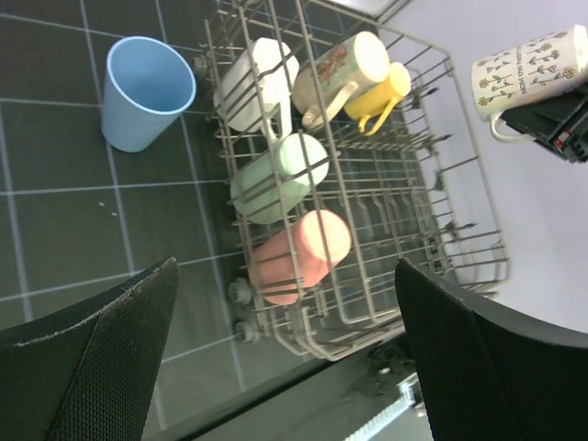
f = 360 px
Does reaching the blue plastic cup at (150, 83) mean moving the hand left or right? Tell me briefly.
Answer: The answer is left.
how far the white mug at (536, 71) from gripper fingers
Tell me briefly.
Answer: About 17.4 inches straight-line.
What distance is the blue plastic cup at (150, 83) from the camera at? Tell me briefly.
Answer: Depth: 16.6 inches.
